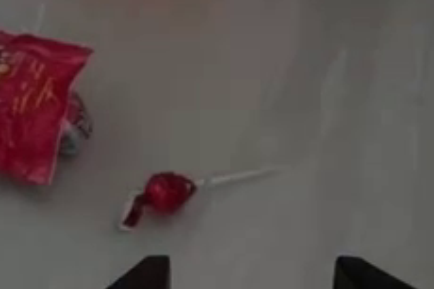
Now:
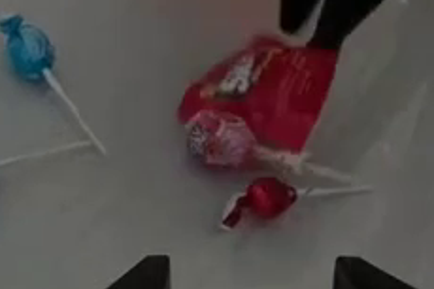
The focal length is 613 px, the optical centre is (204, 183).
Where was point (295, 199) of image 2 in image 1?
[194, 191]
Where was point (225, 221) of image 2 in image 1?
[125, 222]
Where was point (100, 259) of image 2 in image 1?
[0, 276]
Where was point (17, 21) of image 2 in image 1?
out of view
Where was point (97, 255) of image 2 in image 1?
out of view
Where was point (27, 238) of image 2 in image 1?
out of view
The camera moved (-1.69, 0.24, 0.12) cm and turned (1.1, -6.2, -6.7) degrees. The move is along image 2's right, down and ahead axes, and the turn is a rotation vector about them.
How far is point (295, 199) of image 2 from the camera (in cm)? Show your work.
Same point in image 1: (194, 191)
Lens distortion: small
Without the rotation = (194, 191) rotated by (-1.1, 6.2, 6.7) degrees = (259, 205)
Shift in x = 259 − 295 = -36 px
Pixels from centre = 259 − 204 = 55 px
Depth = (focal length × move right − pixels from centre × move ahead) ÷ shift = (613 × (-1.69) − 55 × 0.12) ÷ (-36) = (-1035.97 − 6.6) ÷ (-36) = -1042.57 ÷ (-36) = 29.0 cm
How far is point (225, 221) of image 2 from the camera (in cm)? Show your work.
Same point in image 1: (125, 222)
Lens distortion: small
Without the rotation = (125, 222) rotated by (-1.1, 6.2, 6.7) degrees = (187, 228)
Shift in x = 187 − 225 = -38 px
Pixels from centre = 187 − 204 = -17 px
Depth = (focal length × move right − pixels from centre × move ahead) ÷ shift = (613 × (-1.69) − (-17) × 0.12) ÷ (-38) = (-1035.97 − (-2.04)) ÷ (-38) = -1033.93 ÷ (-38) = 27.2 cm
